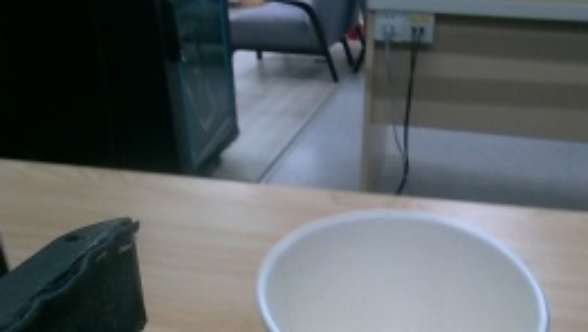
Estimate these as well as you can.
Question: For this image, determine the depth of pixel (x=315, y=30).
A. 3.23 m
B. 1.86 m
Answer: A

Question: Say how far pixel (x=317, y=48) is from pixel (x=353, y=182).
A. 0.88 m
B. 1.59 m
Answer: B

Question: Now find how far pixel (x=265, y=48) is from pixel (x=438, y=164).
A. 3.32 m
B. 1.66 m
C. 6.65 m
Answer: B

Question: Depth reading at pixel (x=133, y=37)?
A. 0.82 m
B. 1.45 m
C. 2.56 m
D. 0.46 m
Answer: B

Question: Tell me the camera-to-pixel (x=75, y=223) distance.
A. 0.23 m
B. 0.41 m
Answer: B

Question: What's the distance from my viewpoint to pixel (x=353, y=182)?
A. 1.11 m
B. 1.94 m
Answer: B

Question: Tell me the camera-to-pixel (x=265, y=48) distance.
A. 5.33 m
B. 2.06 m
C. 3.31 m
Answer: C

